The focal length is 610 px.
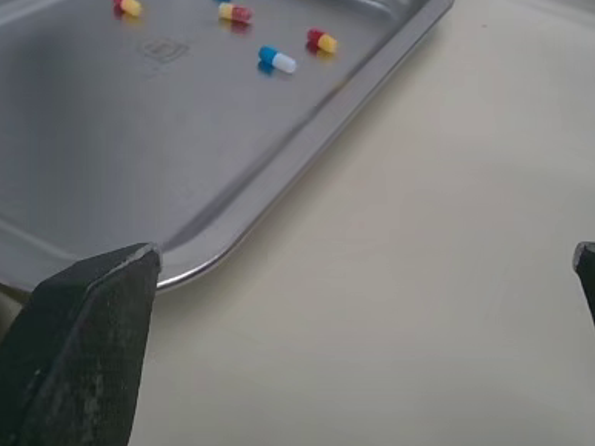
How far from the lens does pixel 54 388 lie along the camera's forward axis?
0.063 meters

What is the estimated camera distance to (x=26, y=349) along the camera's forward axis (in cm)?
6.5

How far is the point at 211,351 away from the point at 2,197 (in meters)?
0.092

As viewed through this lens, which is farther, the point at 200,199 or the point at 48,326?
the point at 200,199

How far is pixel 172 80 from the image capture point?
268mm

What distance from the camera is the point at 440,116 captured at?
0.268 meters

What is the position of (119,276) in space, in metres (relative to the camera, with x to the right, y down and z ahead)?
(-0.024, 0.007, 0.083)

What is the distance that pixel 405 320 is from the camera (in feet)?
0.602

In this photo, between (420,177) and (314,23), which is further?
(314,23)

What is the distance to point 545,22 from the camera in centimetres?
36.5

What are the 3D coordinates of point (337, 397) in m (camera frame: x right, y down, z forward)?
(0.011, 0.046, 0.162)

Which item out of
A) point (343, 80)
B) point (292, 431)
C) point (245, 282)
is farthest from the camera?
point (343, 80)

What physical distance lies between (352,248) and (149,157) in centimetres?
8.4

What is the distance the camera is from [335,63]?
0.978 feet

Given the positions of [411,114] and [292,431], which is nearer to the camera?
[292,431]

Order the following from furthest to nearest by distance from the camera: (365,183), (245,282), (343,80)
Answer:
(343,80), (365,183), (245,282)

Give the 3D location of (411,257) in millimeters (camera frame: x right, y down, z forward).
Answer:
(38, 11, 202)

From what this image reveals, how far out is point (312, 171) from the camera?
0.754 ft

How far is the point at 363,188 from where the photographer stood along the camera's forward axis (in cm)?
22.3

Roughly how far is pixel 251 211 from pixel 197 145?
0.208 feet

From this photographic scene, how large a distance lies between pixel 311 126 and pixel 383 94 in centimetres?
6.7

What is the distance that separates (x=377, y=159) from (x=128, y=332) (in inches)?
6.53

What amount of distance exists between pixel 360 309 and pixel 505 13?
0.263 meters
